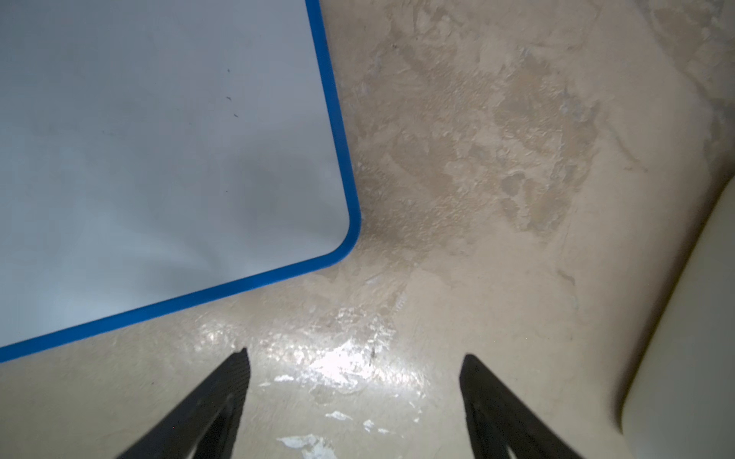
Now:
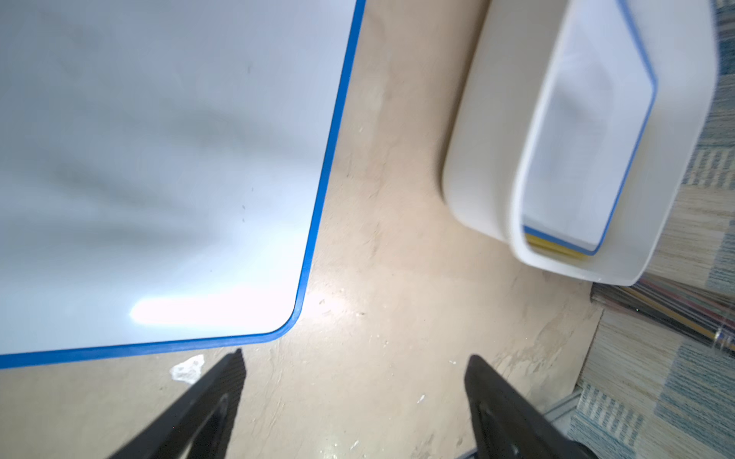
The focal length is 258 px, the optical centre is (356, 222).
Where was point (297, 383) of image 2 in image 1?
out of view
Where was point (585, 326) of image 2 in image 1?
out of view
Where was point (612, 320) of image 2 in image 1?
out of view
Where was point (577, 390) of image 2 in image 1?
out of view
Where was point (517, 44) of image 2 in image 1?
out of view
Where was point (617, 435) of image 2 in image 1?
out of view
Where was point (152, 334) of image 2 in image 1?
out of view
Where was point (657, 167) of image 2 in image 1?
out of view
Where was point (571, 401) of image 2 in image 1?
out of view
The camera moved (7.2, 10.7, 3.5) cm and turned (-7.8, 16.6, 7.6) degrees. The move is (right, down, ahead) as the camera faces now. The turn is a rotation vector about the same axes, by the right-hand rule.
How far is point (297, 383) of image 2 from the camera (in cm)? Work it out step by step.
Match in image 1: out of view, so can't triangulate
Depth by eye ≈ 18.5 cm
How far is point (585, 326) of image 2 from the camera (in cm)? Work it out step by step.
Match in image 1: out of view, so can't triangulate
Depth by eye ≈ 49.1 cm
